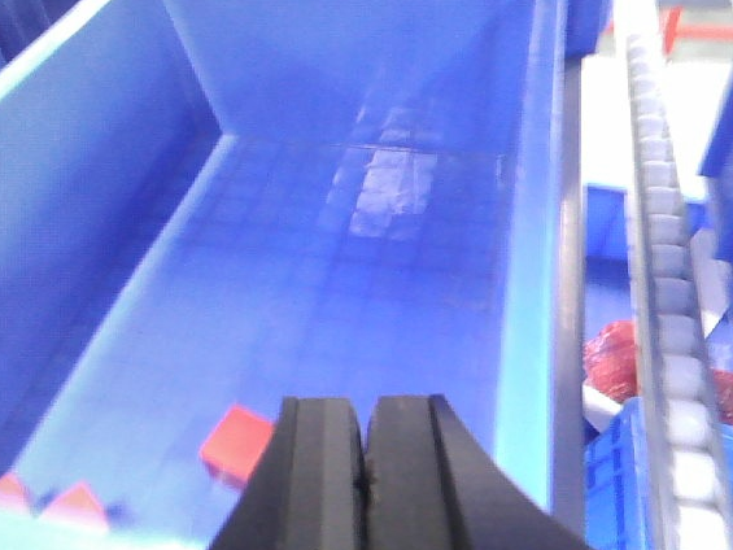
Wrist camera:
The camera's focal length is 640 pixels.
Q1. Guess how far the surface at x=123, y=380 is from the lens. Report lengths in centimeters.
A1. Depth: 45 centimeters.

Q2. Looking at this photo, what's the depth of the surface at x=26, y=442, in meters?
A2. 0.42 meters.

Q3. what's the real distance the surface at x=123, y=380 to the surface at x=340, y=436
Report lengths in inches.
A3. Roughly 15 inches.

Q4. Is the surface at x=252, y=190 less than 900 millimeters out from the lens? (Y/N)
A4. Y.

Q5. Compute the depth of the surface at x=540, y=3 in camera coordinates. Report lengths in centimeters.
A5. Approximately 43 centimeters.

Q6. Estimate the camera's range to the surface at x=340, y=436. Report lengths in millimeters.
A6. The surface at x=340, y=436 sits about 100 millimeters away.

